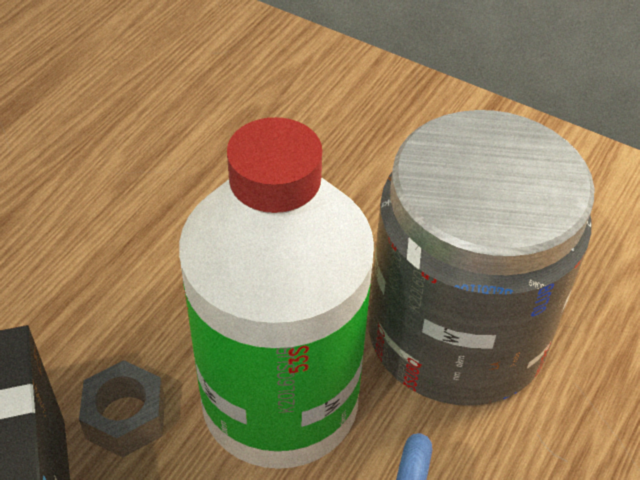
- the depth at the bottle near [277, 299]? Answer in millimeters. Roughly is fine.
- 306 mm
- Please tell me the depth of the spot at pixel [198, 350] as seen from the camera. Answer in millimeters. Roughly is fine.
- 350 mm
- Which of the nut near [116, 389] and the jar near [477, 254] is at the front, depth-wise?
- the jar
